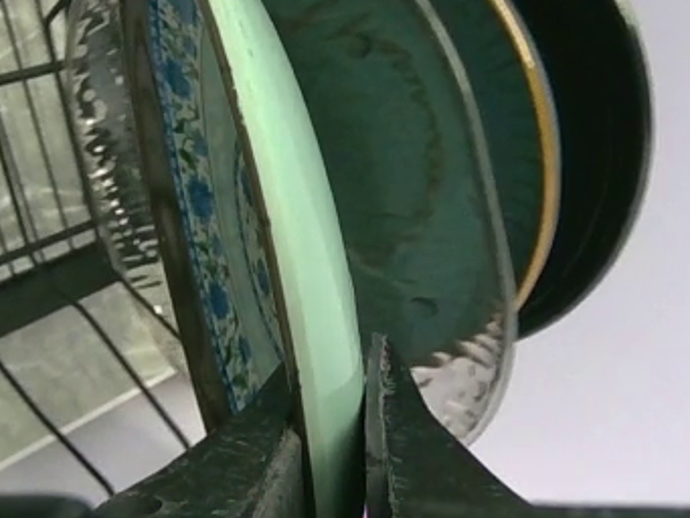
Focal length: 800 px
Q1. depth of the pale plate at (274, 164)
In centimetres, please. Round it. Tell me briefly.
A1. About 11 cm from the camera.

